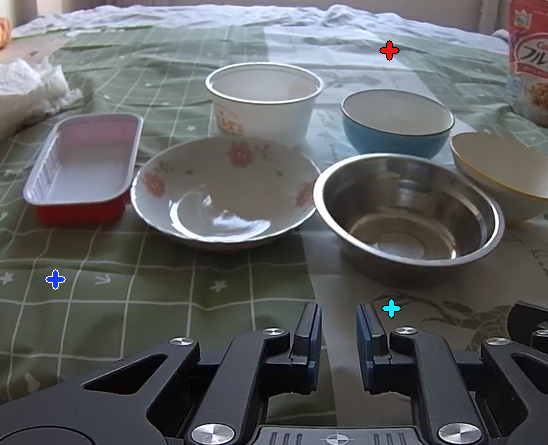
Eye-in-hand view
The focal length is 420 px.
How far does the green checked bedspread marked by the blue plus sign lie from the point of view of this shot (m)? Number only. 0.331
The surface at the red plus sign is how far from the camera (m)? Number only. 0.967
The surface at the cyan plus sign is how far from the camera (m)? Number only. 0.325
